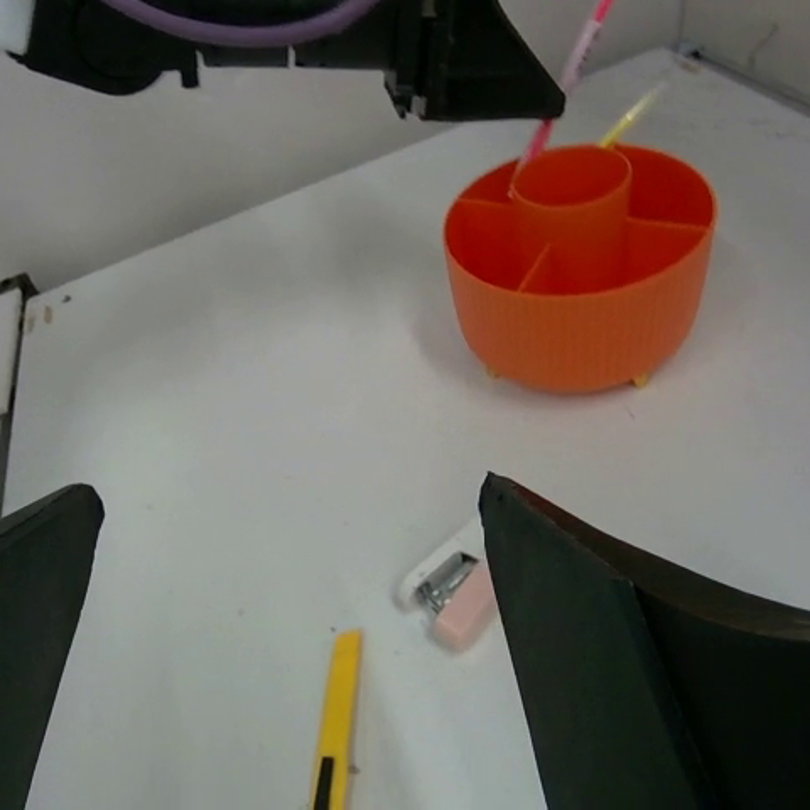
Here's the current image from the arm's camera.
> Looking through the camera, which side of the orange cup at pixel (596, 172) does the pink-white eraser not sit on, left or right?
Right
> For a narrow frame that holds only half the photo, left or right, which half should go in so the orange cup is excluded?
Left
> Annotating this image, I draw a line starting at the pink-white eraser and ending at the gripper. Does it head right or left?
Left
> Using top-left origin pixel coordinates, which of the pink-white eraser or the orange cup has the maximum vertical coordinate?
The pink-white eraser
